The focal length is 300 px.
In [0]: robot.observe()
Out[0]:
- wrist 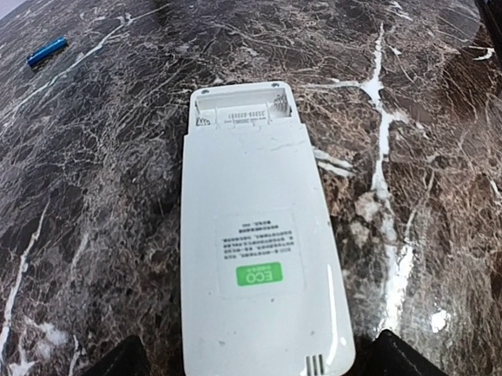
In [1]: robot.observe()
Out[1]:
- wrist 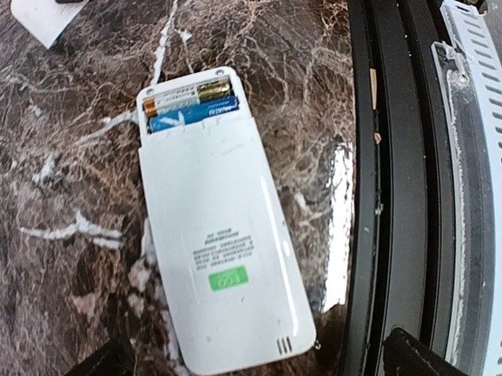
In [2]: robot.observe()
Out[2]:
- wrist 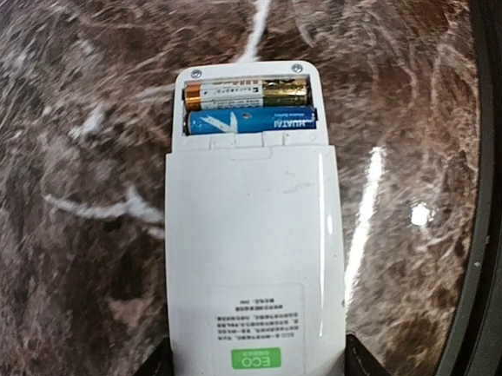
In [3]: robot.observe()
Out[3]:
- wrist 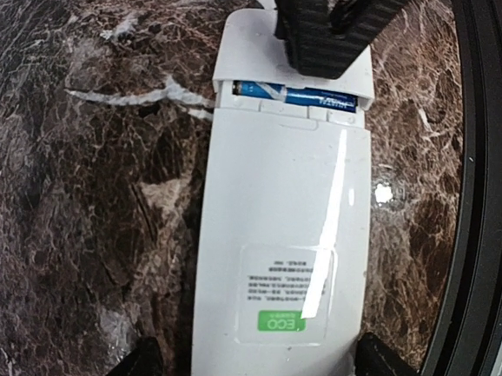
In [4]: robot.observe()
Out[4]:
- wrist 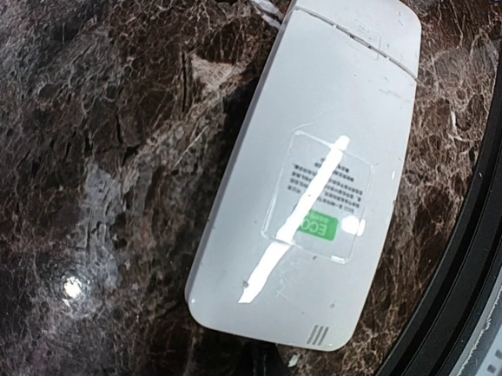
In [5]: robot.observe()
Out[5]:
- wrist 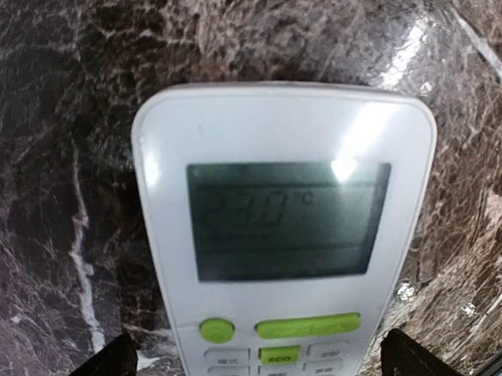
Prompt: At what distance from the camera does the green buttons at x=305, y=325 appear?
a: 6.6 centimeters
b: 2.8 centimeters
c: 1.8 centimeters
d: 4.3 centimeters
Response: a

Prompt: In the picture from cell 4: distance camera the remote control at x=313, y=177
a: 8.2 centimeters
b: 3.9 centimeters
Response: a

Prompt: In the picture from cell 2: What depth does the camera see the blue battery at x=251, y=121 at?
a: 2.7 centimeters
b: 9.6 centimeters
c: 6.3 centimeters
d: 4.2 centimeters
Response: b

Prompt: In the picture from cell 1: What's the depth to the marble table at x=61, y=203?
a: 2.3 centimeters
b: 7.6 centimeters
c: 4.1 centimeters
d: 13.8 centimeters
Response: d

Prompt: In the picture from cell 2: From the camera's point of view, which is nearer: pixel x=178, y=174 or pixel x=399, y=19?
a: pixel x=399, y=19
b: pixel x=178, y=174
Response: b

